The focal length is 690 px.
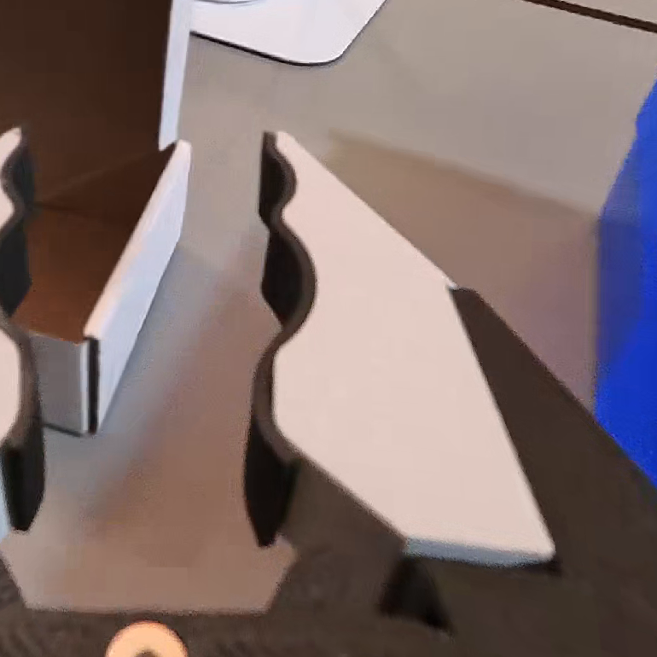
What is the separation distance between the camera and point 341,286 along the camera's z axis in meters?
0.095

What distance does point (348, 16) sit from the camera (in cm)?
46.7

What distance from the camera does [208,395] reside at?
10.00 inches

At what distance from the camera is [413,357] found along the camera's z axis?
88 millimetres

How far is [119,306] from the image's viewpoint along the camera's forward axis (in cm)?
21.1

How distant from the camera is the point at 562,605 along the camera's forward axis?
7.0cm

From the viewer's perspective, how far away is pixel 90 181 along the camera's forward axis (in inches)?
10.50

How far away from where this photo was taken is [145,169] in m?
0.258
